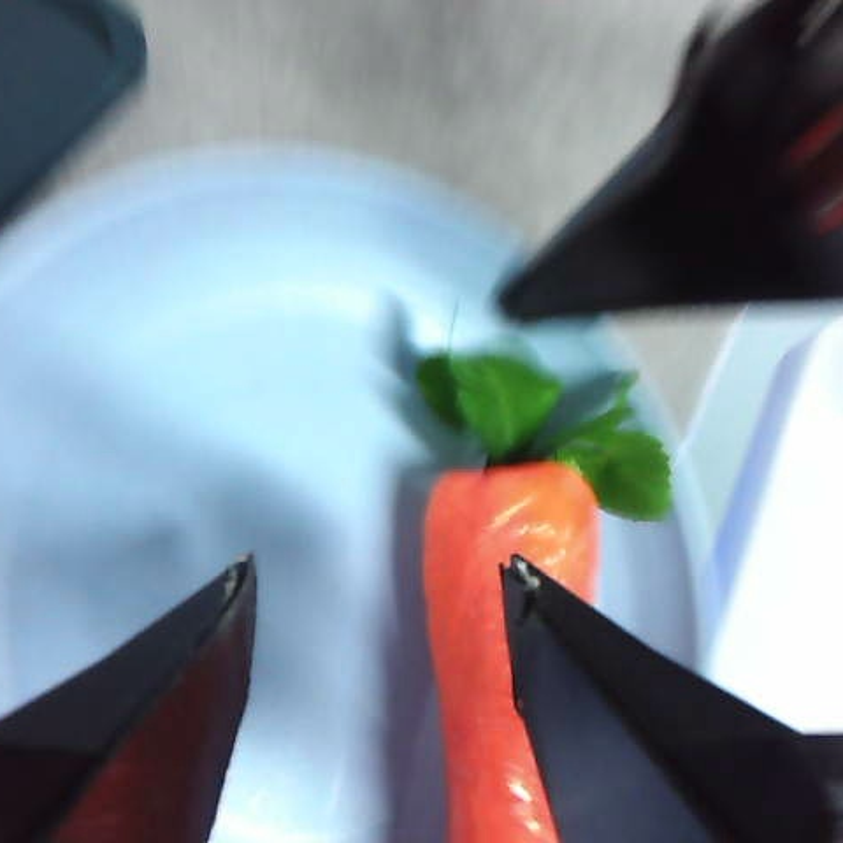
Along where the gripper points, the separation between its tips and the plate near (285, 443) is 10.3 cm.
Measured along the approach axis, the fingertips are short of the carrot near (531, 504) by 7.1 cm.
Measured left/right from the fingertips, the plate near (285, 443) sits 2.8 cm to the left.
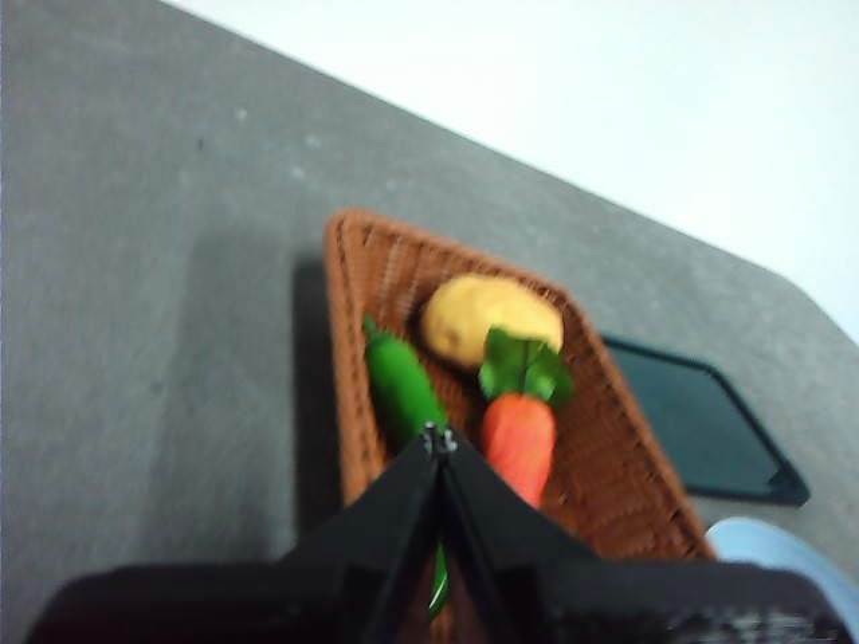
Along where the gripper points, the separation between its tips and the red-orange carrot near (517, 432) is 16.3 cm.
Measured along the approach axis, the fingertips are short of the brown wicker basket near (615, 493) by 17.0 cm.
Measured left/right from the fingertips, the red-orange carrot near (517, 432) sits 4.1 cm to the right.
